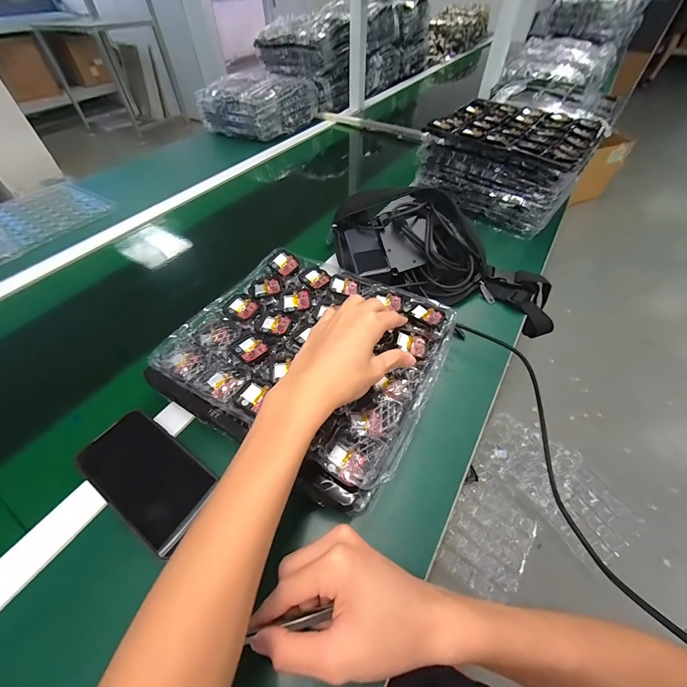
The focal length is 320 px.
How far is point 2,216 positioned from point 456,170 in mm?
946

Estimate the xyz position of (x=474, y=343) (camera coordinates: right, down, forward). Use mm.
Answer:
(185, 0, 448)

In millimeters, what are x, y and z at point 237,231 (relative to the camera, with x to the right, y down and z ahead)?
(-525, -554, 1569)

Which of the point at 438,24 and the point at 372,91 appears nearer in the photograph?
the point at 372,91

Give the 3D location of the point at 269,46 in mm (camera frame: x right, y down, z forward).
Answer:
(-246, -982, 1045)

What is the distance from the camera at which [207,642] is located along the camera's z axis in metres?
0.165

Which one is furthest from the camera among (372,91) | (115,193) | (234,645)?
(115,193)

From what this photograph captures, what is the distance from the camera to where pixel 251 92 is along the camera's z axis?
0.902 metres

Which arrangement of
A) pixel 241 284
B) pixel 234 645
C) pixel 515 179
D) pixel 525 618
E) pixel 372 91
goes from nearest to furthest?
1. pixel 234 645
2. pixel 525 618
3. pixel 241 284
4. pixel 515 179
5. pixel 372 91

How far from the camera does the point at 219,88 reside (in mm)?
948

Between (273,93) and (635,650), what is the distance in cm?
124.6

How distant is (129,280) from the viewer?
1.504 metres

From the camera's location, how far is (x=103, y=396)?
0.446 meters

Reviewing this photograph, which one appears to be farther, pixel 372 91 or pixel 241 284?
pixel 372 91

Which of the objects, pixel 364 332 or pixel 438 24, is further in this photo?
pixel 438 24

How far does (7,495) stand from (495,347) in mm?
596

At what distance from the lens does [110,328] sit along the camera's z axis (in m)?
1.371

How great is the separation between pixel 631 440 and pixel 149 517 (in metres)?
1.375

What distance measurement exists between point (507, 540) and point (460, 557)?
0.147 m

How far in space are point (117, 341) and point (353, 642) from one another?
155.5 centimetres

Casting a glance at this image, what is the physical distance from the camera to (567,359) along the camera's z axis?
120.4 centimetres

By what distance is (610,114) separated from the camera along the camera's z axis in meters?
0.783

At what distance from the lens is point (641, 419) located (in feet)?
3.579
